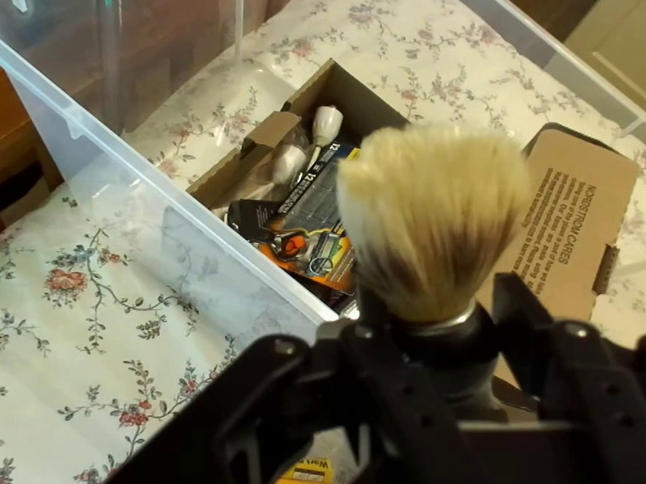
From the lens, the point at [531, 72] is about 87.7 centimetres away.
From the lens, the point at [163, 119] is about 63.5 centimetres away.
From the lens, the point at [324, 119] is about 66.4 centimetres away.
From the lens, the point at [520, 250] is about 43.8 centimetres away.
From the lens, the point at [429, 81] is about 80.5 centimetres away.
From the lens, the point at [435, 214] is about 13.3 centimetres away.
